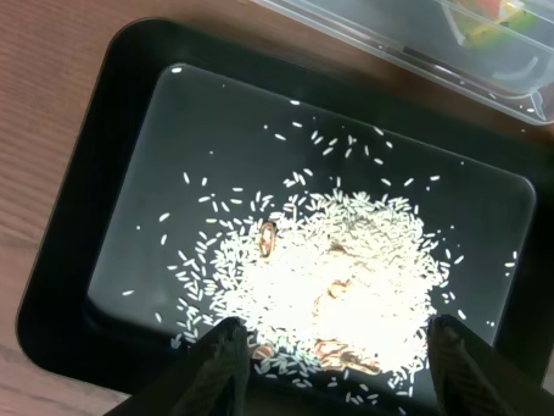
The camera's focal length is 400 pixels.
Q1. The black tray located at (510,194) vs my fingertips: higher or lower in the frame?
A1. higher

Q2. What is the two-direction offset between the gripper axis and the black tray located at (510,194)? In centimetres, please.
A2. 11.3 right, then 3.7 down

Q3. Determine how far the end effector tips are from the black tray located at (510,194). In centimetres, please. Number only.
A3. 19.6

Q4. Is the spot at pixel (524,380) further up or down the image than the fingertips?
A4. down

